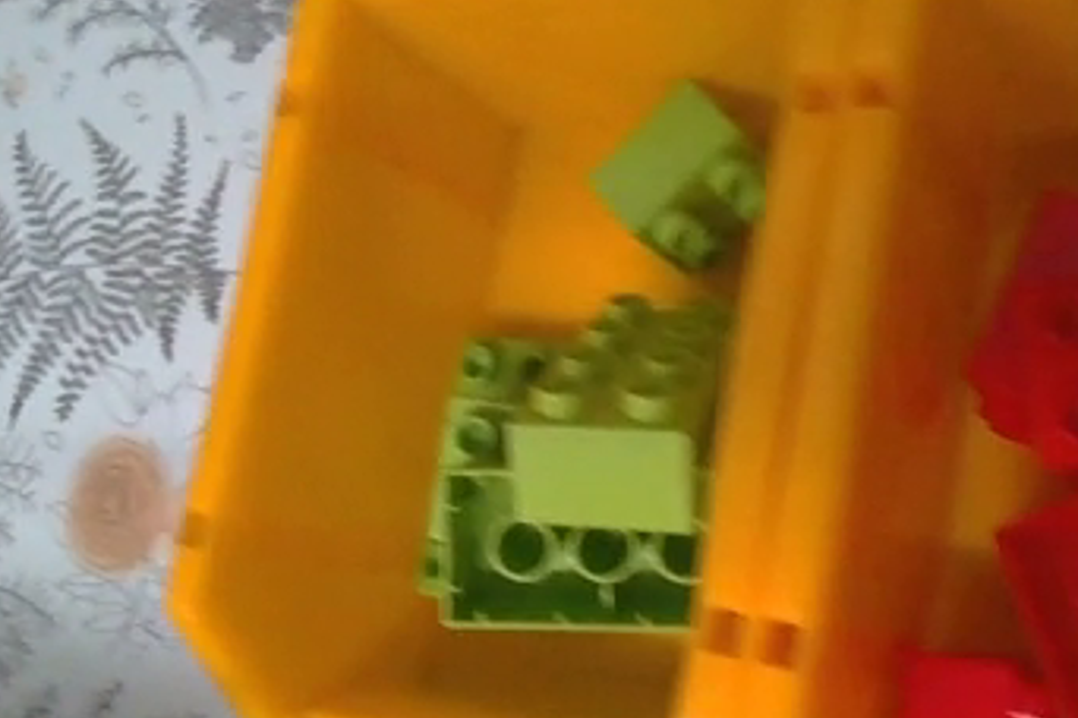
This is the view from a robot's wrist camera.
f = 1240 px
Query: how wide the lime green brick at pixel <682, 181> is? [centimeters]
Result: 3.1
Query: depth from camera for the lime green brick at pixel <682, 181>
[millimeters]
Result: 259
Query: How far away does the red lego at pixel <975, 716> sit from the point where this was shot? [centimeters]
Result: 21.5
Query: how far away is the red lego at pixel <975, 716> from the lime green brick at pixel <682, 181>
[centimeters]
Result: 12.2
